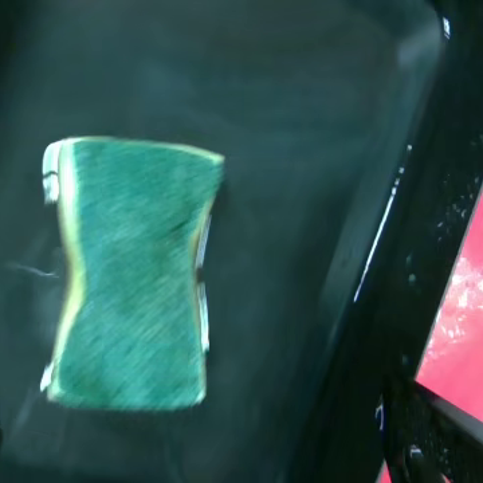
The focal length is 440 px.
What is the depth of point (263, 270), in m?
0.180
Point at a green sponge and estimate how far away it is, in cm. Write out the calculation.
Position in the image: (138, 185)
Edges: (133, 141), (133, 408)
Size in pixels = 408 − 141 = 267 px
Physical size ≈ 8.9 cm
Depth = focal length × physical size / size in pixels = 440 × 8.9 / 267 = 14.7 cm
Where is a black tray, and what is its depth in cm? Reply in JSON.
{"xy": [344, 94], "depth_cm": 18.1}
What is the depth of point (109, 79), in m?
0.162
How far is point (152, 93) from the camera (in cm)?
16.5
